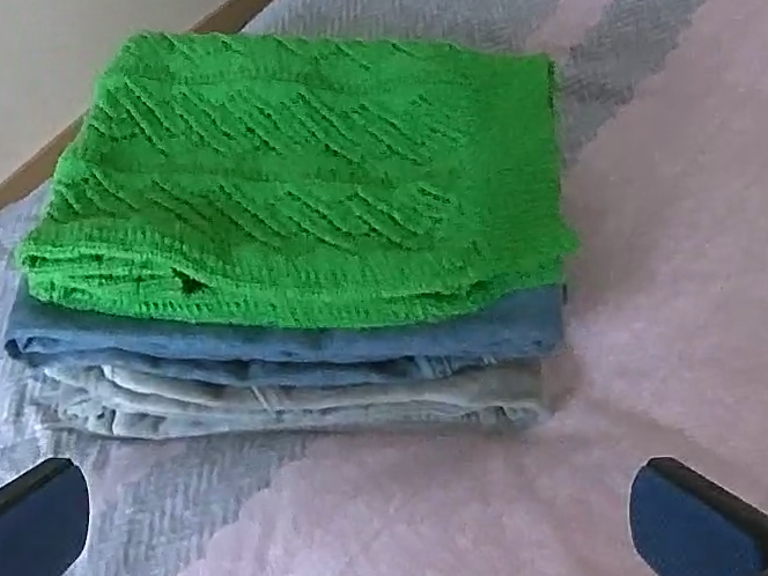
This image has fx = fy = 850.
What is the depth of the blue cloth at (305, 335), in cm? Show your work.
Real size ≈ 28.1 cm
Edge pixels: (6, 336), (562, 335)
Size in the image = √((562 − 6)² + (336 − 335)²) = 556 px
Distance = focal length × real size / size in the image = 850 × 28.1 / 556 = 43.0 cm
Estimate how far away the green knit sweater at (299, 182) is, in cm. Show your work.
Real size ≈ 26.0 cm
Edge pixels: (56, 172), (558, 193)
Size in the image = √((558 − 56)² + (193 − 172)²) = 502 px
Distance = focal length × real size / size in the image = 850 × 26.0 / 502 = 44.0 cm
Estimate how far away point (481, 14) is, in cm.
63.7
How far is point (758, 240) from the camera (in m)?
0.490
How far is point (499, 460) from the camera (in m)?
0.432
